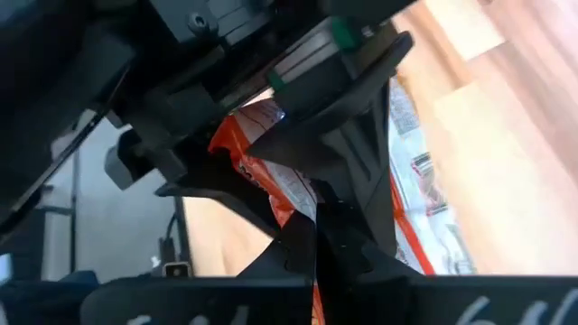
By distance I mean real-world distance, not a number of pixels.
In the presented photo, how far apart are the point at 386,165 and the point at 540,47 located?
0.31 m

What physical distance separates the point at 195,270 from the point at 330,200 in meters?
0.38

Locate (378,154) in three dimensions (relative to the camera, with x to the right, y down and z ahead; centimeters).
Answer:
(3.3, -0.3, 10.5)

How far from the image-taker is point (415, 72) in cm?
34.4

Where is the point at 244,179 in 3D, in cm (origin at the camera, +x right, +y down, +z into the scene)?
(-1.9, 0.7, 13.0)

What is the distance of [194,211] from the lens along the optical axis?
45.5cm

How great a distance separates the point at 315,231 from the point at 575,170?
0.30 m

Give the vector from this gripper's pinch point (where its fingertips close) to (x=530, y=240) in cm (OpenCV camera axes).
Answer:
(20.6, 5.0, 14.9)

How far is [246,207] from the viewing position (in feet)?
0.41

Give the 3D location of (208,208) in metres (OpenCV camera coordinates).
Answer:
(-0.119, 0.067, 0.443)

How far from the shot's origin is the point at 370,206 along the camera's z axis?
10.1 cm

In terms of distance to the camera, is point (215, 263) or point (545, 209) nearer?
point (545, 209)

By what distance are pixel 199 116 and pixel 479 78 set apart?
12.65 inches

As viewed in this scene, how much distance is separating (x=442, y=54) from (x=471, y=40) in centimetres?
3.2

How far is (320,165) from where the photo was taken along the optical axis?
98 millimetres

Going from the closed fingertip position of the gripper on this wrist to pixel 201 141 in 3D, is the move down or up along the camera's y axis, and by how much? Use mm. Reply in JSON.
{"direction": "up", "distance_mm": 28}

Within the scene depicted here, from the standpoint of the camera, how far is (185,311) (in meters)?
0.04

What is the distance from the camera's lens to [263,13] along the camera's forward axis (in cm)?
8.3

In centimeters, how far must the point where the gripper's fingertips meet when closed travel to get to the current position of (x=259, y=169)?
2.9

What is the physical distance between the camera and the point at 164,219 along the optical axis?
0.47m

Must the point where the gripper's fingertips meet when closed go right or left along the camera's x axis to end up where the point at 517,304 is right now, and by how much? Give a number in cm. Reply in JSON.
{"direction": "right", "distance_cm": 1.8}

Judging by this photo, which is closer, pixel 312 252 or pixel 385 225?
pixel 312 252

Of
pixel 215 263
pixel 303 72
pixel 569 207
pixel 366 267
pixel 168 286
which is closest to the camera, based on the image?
pixel 168 286

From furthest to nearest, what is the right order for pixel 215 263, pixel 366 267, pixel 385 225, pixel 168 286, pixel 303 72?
pixel 215 263, pixel 385 225, pixel 303 72, pixel 366 267, pixel 168 286

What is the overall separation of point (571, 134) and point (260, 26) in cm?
32.0

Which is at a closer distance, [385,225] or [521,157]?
[385,225]

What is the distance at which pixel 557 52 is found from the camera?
11.12 inches
